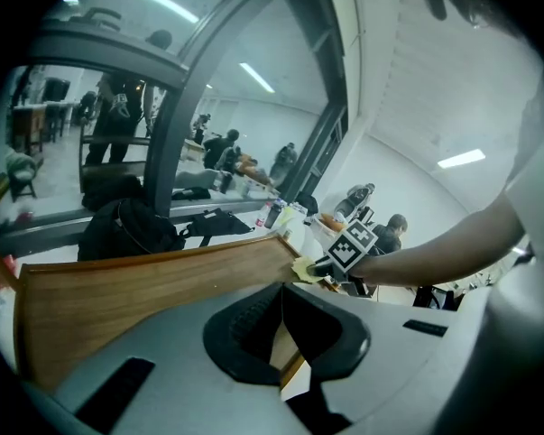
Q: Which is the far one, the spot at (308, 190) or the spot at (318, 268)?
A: the spot at (308, 190)
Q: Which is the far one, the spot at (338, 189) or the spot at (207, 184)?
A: the spot at (338, 189)
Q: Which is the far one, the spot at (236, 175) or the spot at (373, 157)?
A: the spot at (373, 157)
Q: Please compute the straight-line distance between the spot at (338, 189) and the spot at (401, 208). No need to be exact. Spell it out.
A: one hundred seventy-one centimetres
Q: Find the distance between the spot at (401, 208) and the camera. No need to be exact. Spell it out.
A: two hundred fifty-two centimetres
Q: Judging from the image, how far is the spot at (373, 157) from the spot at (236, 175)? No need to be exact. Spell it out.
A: three hundred sixteen centimetres
